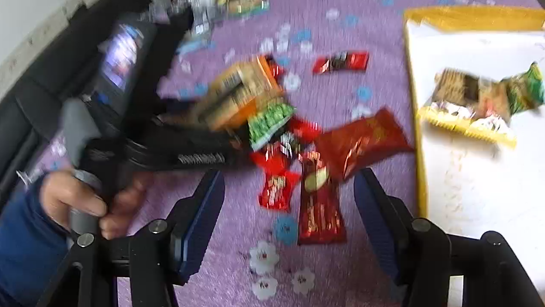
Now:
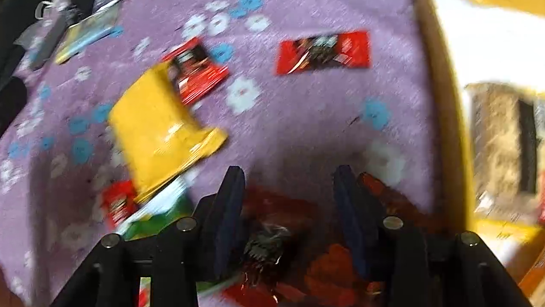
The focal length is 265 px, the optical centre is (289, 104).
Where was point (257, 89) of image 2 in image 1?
[300, 79]
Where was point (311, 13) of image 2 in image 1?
[339, 42]
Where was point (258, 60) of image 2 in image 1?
[303, 66]
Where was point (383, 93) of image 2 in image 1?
[370, 83]
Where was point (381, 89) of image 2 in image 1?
[370, 81]
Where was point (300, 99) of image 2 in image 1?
[323, 85]
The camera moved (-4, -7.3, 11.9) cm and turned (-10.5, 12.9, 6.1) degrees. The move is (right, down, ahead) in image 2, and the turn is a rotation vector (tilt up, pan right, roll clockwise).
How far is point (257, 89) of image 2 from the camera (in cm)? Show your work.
In image 1: (300, 79)
Lens distortion: small
Corrected for the turn = (300, 79) rotated by (10.5, -12.9, -6.1) degrees = (233, 30)
Parallax in y = 30 - 89 = -59 px
Pixels from centre = 30 - 104 = -74 px
Depth = (focal length × move down - pixels from centre × move ahead) / parallax = (265 × (-7.3) - (-74) × 11.9) / (-59) = (-1934.5 - (-880.6)) / (-59) = -1053.9 / (-59) = 17.9 cm
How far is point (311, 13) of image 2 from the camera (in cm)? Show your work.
In image 1: (339, 42)
Lens distortion: small
Corrected for the turn = (339, 42) rotated by (10.5, -12.9, -6.1) degrees = (270, -13)
Parallax in x = 270 - 311 = -41 px
Pixels from centre = 270 - 289 = -19 px
Depth = (focal length × move right - pixels from centre × move ahead) / parallax = (265 × (-4) - (-19) × 11.9) / (-41) = (-1060 - (-226.1)) / (-41) = -833.9 / (-41) = 20.3 cm
